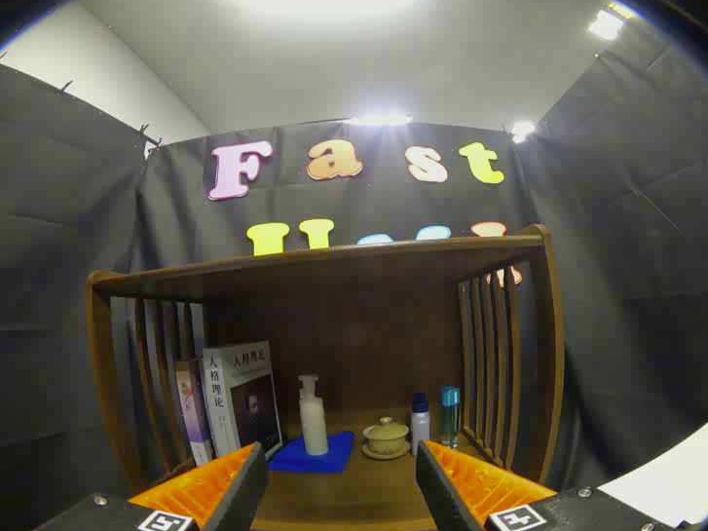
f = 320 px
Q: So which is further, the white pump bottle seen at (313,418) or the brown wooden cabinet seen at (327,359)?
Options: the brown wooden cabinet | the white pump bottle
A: the brown wooden cabinet
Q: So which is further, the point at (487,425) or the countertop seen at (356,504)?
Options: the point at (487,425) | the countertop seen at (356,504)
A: the point at (487,425)
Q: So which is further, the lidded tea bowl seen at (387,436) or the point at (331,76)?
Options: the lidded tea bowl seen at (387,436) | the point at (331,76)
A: the point at (331,76)
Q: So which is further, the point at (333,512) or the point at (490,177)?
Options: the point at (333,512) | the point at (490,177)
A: the point at (490,177)
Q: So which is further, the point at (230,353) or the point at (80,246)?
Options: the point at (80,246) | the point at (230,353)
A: the point at (80,246)
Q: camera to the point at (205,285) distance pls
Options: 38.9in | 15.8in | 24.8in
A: 15.8in
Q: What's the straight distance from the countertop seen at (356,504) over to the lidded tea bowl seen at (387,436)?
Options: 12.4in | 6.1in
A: 6.1in
